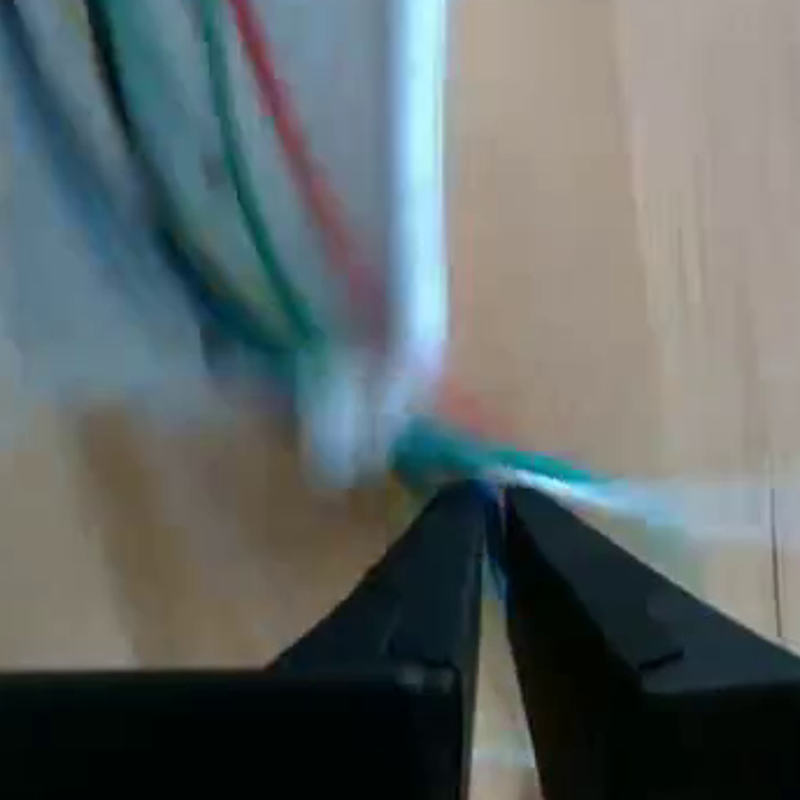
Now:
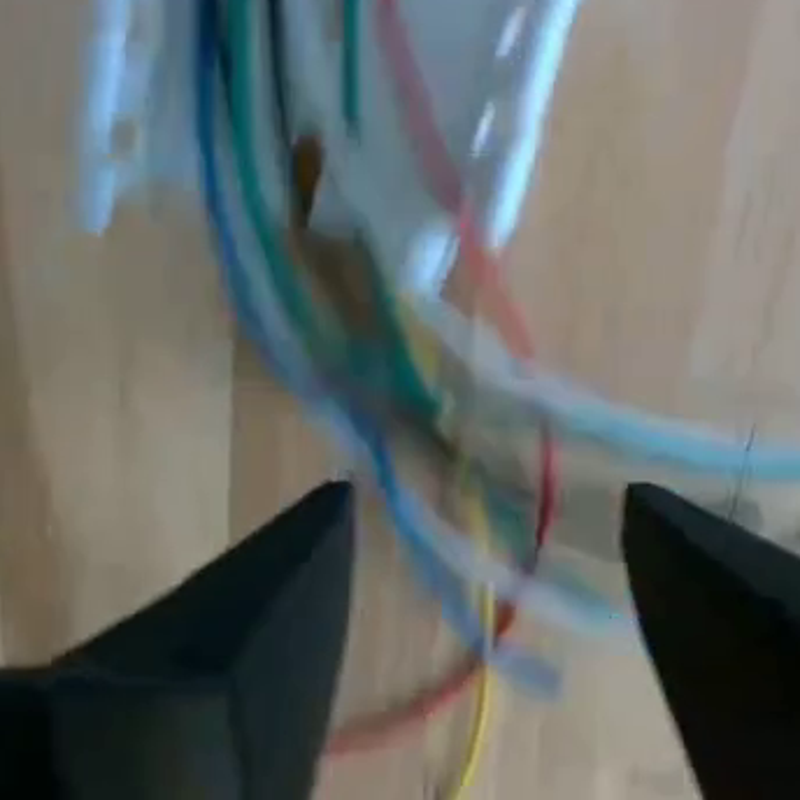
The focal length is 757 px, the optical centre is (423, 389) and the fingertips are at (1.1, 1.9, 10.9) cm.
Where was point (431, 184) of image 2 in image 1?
[357, 322]
